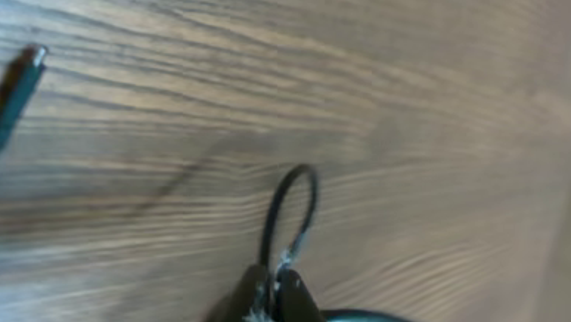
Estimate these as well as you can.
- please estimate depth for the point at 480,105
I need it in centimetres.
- It's 44.3 centimetres away.
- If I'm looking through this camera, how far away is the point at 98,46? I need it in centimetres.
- I'd say 19.0 centimetres.
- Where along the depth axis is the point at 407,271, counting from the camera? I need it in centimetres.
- Roughly 43.6 centimetres from the viewpoint.
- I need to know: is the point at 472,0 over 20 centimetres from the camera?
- yes
